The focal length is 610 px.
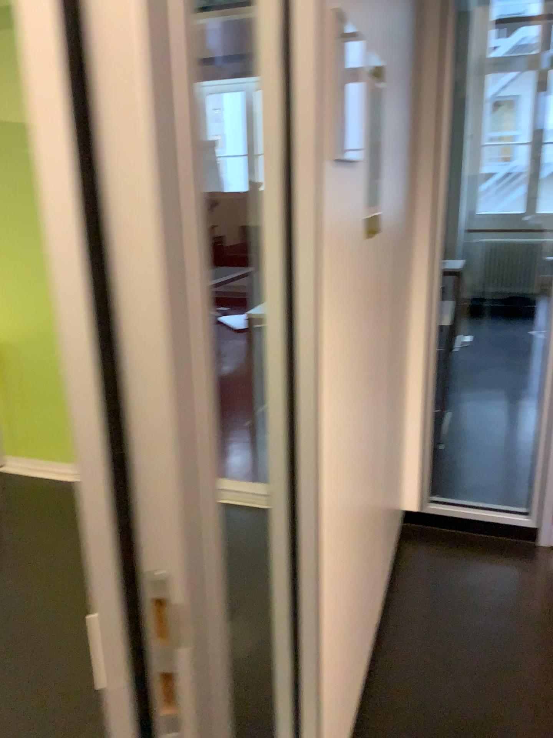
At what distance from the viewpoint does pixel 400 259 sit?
241cm

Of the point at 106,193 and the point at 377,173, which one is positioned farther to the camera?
the point at 377,173

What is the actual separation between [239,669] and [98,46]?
1.80 metres

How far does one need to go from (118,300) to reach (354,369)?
1.03m

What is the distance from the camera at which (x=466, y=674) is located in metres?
1.87

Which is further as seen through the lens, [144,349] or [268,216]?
[268,216]

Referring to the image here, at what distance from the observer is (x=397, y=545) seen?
263 cm

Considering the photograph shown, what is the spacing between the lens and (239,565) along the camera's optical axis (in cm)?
212

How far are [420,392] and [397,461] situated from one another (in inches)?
12.3

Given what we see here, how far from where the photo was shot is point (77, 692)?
1.84 metres

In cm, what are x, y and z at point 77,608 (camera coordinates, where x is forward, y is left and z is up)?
(222, 72, -90)

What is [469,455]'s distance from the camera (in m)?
3.48

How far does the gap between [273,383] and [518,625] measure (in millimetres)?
1620

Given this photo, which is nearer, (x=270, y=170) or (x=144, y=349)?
(x=144, y=349)

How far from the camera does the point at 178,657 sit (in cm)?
63

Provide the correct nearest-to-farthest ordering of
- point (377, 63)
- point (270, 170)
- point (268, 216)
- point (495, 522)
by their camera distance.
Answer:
point (270, 170) < point (268, 216) < point (377, 63) < point (495, 522)

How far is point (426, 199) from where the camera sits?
7.82 ft

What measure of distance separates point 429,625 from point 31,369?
225cm

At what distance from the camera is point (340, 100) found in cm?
94

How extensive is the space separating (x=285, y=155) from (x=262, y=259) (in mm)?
159

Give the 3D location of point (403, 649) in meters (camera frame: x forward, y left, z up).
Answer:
(1.99, -0.42, -0.93)

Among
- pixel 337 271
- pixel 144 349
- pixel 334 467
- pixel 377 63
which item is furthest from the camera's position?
pixel 377 63

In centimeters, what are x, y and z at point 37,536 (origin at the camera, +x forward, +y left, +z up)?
(272, 106, -78)
